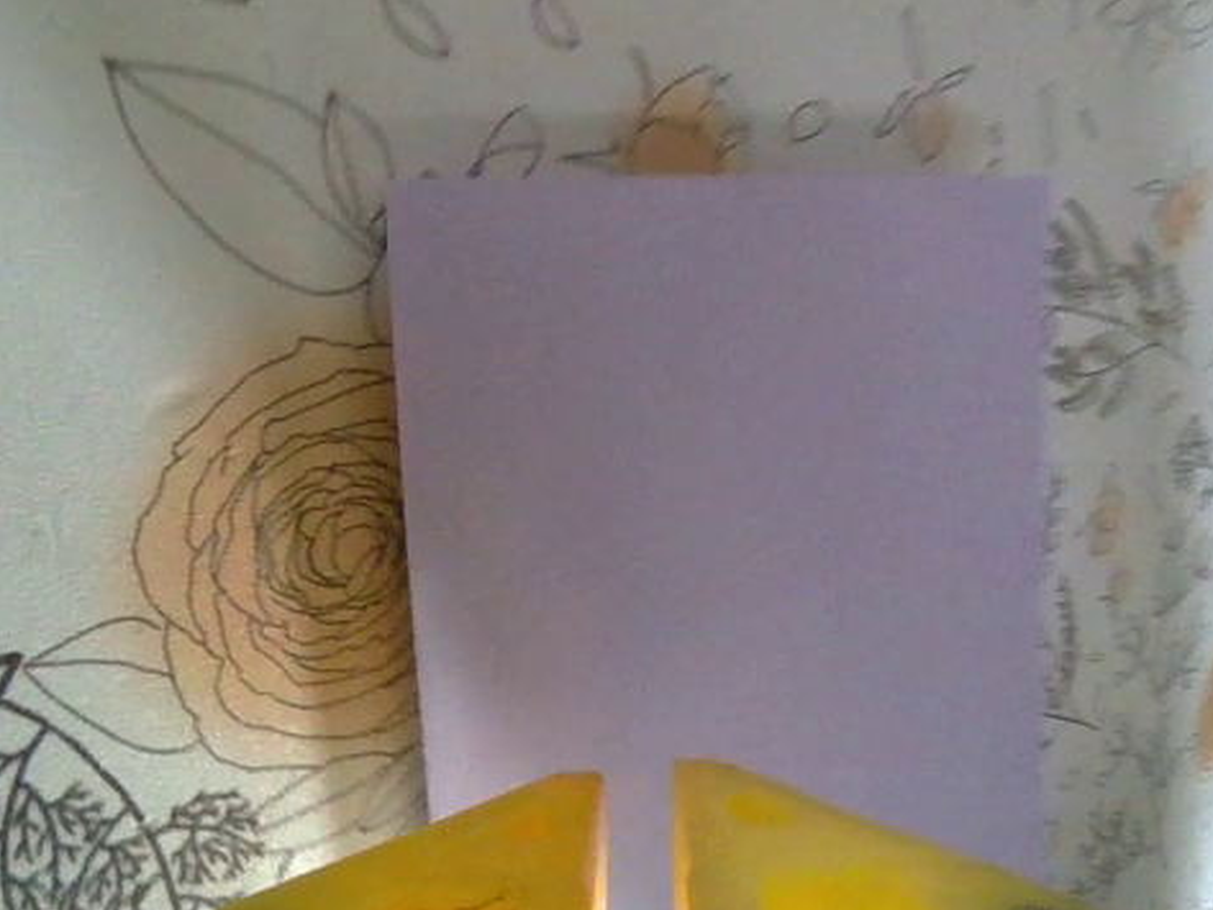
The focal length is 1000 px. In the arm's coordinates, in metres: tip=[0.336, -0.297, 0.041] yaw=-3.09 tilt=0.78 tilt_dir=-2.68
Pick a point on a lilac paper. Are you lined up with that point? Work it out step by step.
Lilac paper: pixel (724, 419)
Spot straight below the gripper: (557, 767)
Error right in the image ≈ 0.019 m
Error up in the image ≈ 0.035 m
Image right, in the arm's axes = (cos(yaw), sin(yaw)) = (cos(-3.09), sin(-3.09)) = (-0.999, -0.052)
Image up, in the arm's axes = (-sin(yaw), cos(yaw)) = (0.052, -0.999)
Move = error right × image right + error up × image up = 0.019 × (-0.999, -0.052) + 0.035 × (0.052, -0.999) = (-0.017, -0.036) m
Target = tip + move = (0.336, -0.297) + (-0.017, -0.036) = (0.319, -0.333) m
Length of the move = √((-0.017)² + (-0.036)²) = 0.040 m
Lined up (within 0.02 m)? 0.040 ≥ 0.02, so no
